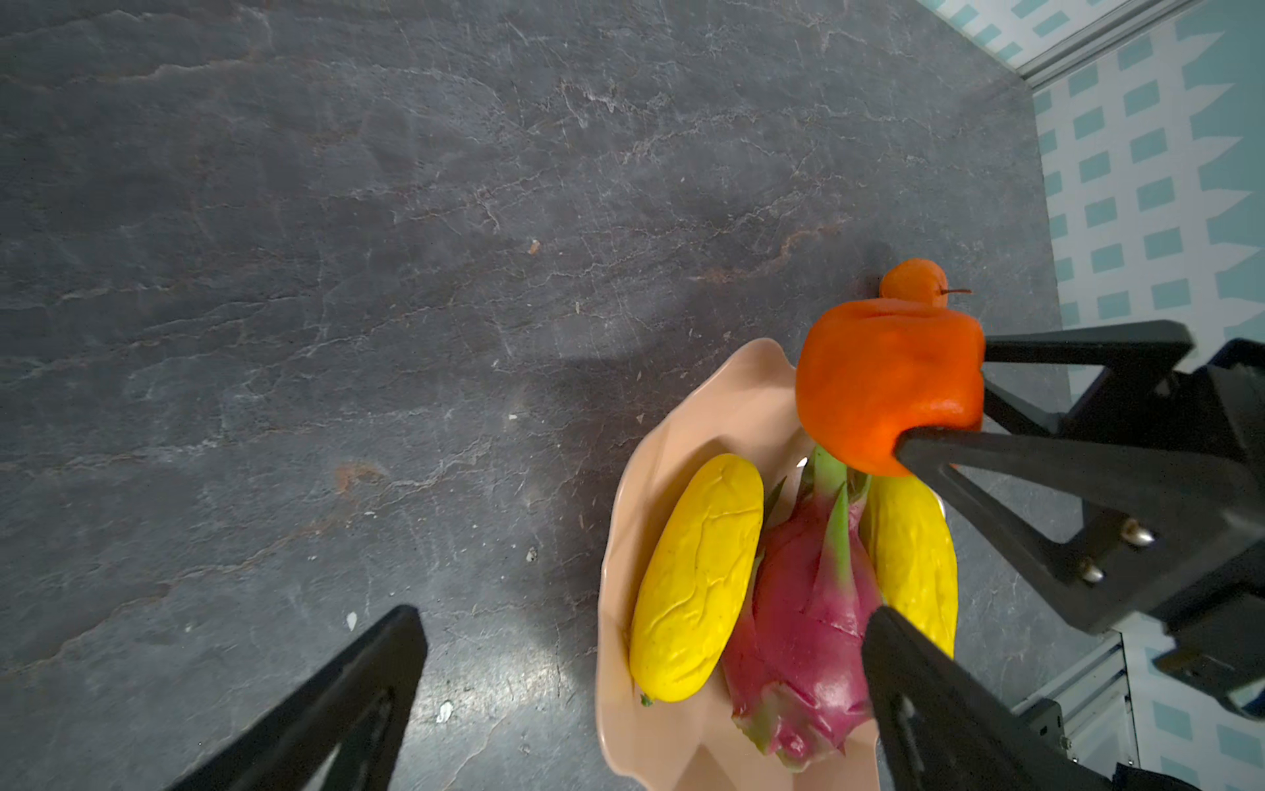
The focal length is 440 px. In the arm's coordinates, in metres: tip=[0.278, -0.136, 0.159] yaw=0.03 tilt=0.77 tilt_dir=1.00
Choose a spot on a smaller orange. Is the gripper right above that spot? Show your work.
Smaller orange: at (914, 281)
Going straight down, the gripper lands at: (490, 531)
Gap right in the picture: about 0.333 m
Gap up in the picture: about 0.170 m
Picture right, in the arm's axes = (cos(yaw), sin(yaw)) = (cos(0.03), sin(0.03)) = (1.000, 0.030)
Picture up, in the arm's axes = (-sin(yaw), cos(yaw)) = (-0.030, 1.000)
Move = gap right * picture right + gap up * picture up = 0.333 * (1.000, 0.030) + 0.170 * (-0.030, 1.000) = (0.328, 0.180) m
Goal = tip + move = (0.278, -0.136) + (0.328, 0.180) = (0.606, 0.044) m
Length of the move = sqrt(0.328^2 + 0.180^2) = 0.374 m
Lined up (within 0.02 m)? 0.374 >= 0.02, so no
